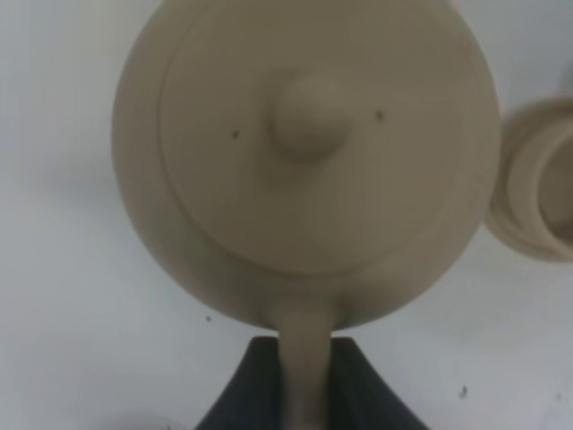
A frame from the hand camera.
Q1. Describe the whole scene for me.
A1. A round, beige-brown object with a raised knob in the middle and a narrow part extending toward the bottom fills much of the view, resembling a teapot seen from above. Part of a similarly coloured round, open item is at the right edge, and dark gripper fingers show at the bottom. Everything is over a pale surface with a few small dark specks.

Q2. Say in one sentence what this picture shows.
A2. A slightly blurry close view from above of a beige-brown, lidded, teapot-like object on a pale surface, with dark gripper fingers at the bottom.

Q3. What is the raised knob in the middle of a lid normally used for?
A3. It is used to grip the lid and lift it off.

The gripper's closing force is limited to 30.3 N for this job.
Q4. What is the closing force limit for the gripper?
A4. 30.3 N

Q5. Tell me the distance from the viewpoint to the handle located at <304, 377>.
A5. 4.0in

